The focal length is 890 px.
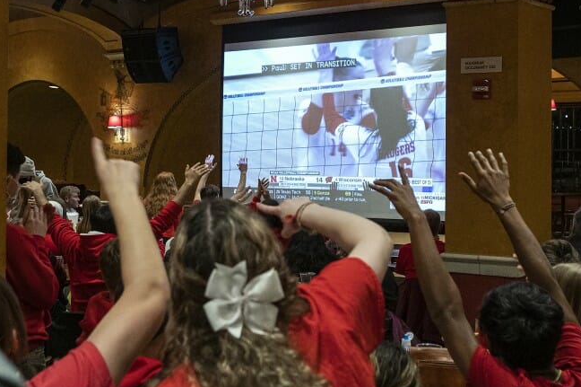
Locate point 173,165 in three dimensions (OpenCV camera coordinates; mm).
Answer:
(-1840, -436, 14026)

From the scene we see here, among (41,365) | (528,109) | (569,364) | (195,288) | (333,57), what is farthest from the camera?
(333,57)

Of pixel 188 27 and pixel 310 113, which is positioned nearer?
pixel 310 113

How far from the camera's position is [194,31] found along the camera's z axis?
42.3 feet

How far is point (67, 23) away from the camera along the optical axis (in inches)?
535

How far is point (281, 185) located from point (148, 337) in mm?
9075

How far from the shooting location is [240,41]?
11.3 m

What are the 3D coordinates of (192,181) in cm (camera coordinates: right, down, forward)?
(-38, -5, 348)

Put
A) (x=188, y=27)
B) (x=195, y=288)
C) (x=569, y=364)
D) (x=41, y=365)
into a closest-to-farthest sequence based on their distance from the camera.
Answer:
1. (x=195, y=288)
2. (x=569, y=364)
3. (x=41, y=365)
4. (x=188, y=27)

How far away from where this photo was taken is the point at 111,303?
9.85ft

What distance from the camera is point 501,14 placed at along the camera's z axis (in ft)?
21.7

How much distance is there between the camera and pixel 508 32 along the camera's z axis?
6.57m

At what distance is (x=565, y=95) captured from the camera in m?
18.0

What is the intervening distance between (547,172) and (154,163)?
25.0 feet

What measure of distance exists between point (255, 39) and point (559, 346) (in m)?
9.38

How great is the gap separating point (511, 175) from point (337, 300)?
523cm

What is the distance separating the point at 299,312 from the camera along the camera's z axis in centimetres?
136

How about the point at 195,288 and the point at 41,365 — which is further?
the point at 41,365

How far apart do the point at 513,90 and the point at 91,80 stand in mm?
8917

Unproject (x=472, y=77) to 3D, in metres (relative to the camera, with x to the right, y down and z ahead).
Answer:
(1.36, -0.87, 6.69)

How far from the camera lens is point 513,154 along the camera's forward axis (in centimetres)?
650

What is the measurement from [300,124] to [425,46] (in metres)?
1.76

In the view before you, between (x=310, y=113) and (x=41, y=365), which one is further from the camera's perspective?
(x=310, y=113)
